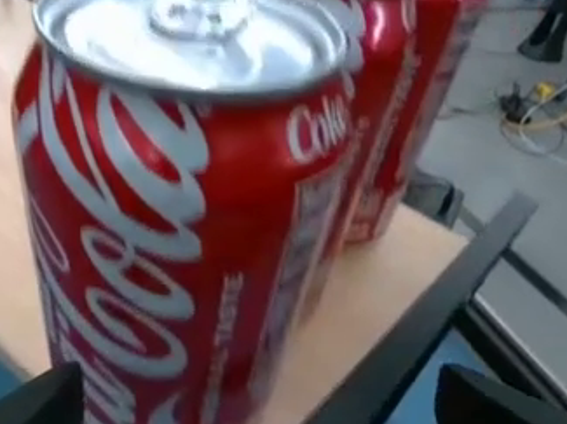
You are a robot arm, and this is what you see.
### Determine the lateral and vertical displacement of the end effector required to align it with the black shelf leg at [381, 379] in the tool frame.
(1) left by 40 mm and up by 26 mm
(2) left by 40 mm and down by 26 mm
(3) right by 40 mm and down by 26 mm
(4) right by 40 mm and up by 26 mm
3

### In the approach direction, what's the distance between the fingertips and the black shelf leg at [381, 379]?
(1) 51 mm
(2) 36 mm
1

